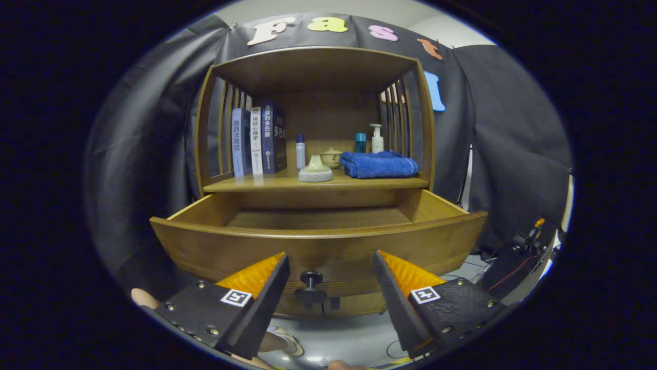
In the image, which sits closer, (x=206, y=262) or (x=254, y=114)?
(x=206, y=262)

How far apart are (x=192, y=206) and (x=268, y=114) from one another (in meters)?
0.379

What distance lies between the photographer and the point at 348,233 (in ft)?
0.505

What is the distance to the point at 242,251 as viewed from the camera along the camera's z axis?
0.490 feet

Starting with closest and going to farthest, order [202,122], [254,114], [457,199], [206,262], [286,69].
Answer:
[206,262]
[202,122]
[286,69]
[254,114]
[457,199]

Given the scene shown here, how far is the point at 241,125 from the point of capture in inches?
16.97

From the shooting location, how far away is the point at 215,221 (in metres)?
0.330

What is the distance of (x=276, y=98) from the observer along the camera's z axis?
1.877 feet

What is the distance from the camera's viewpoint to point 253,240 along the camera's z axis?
0.146 meters

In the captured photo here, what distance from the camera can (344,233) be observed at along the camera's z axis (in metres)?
0.154

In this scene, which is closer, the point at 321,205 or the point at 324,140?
the point at 321,205

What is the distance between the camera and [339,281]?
0.168 metres

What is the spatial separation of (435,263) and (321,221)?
0.296 meters

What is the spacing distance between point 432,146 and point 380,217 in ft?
0.810

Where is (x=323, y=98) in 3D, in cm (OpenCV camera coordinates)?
(-3.8, -43.7, 58.9)

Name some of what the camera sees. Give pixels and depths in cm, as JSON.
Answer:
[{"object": "countertop", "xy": [360, 183], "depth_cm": 34.3}, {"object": "blue cap", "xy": [301, 139], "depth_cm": 55.2}]

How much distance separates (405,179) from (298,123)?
0.482 metres

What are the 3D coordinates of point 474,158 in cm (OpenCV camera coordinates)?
(91.9, -25.3, 77.5)
